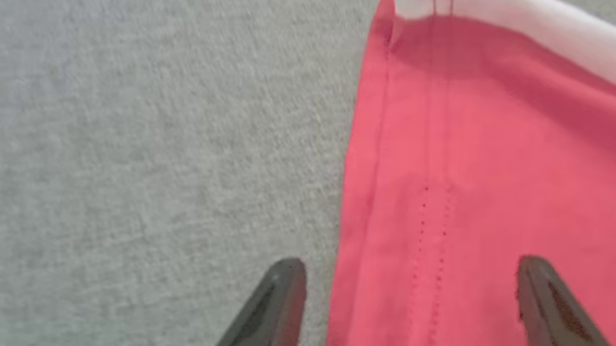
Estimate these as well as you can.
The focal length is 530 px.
Q: Please estimate how far the surface at (x=287, y=322) lies from the surface at (x=433, y=48).
Options: 5 cm | 10 cm | 3 cm
A: 10 cm
Q: How far away does the surface at (x=253, y=269) sit from the point where this was shot?
Options: 12 cm | 7 cm
A: 12 cm
Q: Give the depth of the surface at (x=287, y=322) relative to the camera.
Options: 39 cm | 14 cm | 9 cm | 24 cm
A: 9 cm
Q: How far is the surface at (x=343, y=141) from me, looking through this camera?
Options: 15 cm | 31 cm
A: 15 cm
